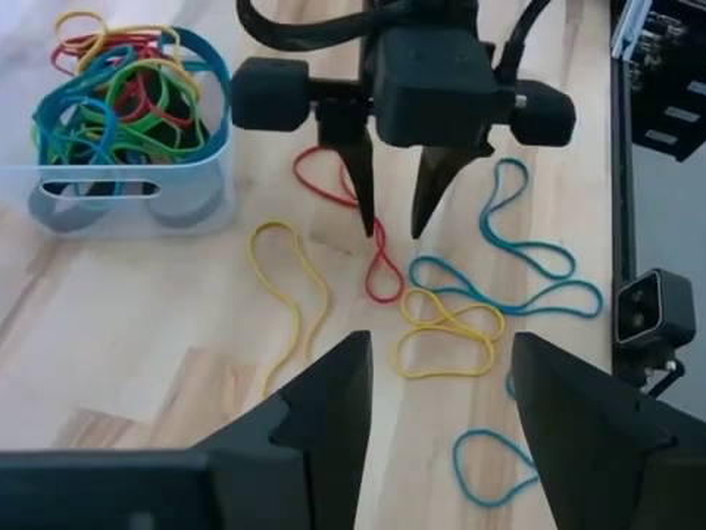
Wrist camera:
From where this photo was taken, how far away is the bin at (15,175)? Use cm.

About 25.9 centimetres.

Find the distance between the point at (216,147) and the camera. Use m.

Somewhere near 0.330 metres.

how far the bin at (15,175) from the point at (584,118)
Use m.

0.431 metres

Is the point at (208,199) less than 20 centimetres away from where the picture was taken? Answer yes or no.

No

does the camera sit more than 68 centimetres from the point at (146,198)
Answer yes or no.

No

